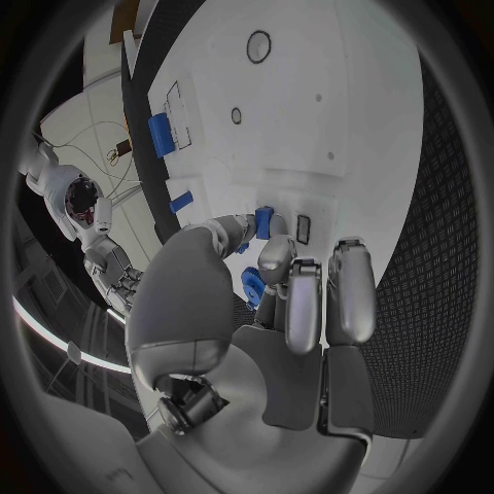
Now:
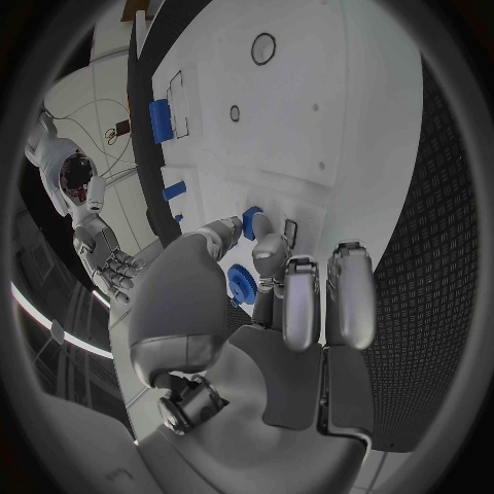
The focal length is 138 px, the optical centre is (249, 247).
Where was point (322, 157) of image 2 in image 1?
[330, 148]
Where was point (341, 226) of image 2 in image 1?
[354, 216]
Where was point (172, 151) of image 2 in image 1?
[175, 163]
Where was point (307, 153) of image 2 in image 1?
[314, 146]
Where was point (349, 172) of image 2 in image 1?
[358, 159]
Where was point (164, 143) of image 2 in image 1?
[166, 156]
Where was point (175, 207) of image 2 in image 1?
[183, 218]
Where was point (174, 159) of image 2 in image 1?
[178, 170]
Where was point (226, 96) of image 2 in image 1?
[226, 99]
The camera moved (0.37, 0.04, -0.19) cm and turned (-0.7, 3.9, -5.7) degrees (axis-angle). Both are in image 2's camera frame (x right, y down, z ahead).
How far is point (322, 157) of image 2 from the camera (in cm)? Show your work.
Same point in image 1: (330, 148)
Lens distortion: too large to triangulate
Depth ≈ 7.6 cm
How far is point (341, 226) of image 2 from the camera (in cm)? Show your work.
Same point in image 1: (354, 216)
Lens distortion: too large to triangulate
Depth ≈ 9.1 cm
